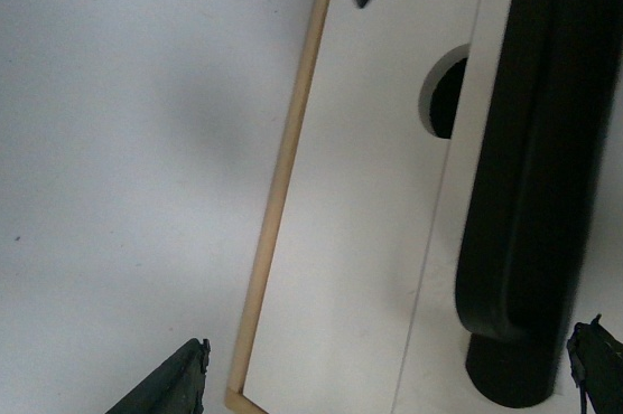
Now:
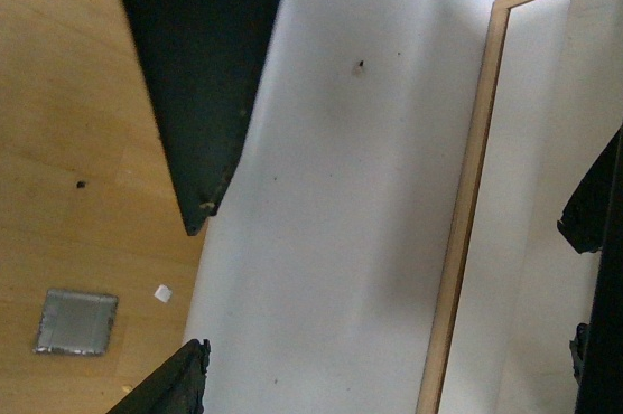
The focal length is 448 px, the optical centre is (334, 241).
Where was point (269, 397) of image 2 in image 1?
[7, 260]
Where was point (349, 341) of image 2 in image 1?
[132, 209]
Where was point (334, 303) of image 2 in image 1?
[107, 161]
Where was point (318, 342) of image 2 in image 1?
[84, 204]
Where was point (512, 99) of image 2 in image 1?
out of view
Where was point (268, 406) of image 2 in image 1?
[6, 270]
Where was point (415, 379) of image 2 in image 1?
[234, 265]
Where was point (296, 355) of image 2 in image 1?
[48, 214]
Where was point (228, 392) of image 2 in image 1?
out of view
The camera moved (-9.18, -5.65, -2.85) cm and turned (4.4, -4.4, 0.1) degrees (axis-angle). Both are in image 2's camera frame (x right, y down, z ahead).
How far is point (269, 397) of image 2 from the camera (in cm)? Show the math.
Match in image 1: (7, 260)
Lens distortion: small
With the camera's turn undone = (7, 260) rotated by (-4.4, 4.4, -0.1) degrees = (55, 293)
Shift in x = 55 − 269 = -214 px
Pixels from centre = 55 − 334 = -279 px
Depth = (focal length × move right − pixels from centre × move ahead) / shift = (448 × (-9.18) − (-279) × (-2.85)) / (-214) = (-4112.64 − 795.15) / (-214) = -4907.79 / (-214) = 22.9 cm
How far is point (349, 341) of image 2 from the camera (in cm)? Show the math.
Match in image 1: (132, 209)
Lens distortion: small
With the camera's turn undone = (132, 209) rotated by (-4.4, 4.4, -0.1) degrees = (173, 244)
Shift in x = 173 − 349 = -176 px
Pixels from centre = 173 − 334 = -161 px
Depth = (focal length × move right − pixels from centre × move ahead) / shift = (448 × (-9.18) − (-161) × (-2.85)) / (-176) = (-4112.64 − 458.85) / (-176) = -4571.49 / (-176) = 26.0 cm
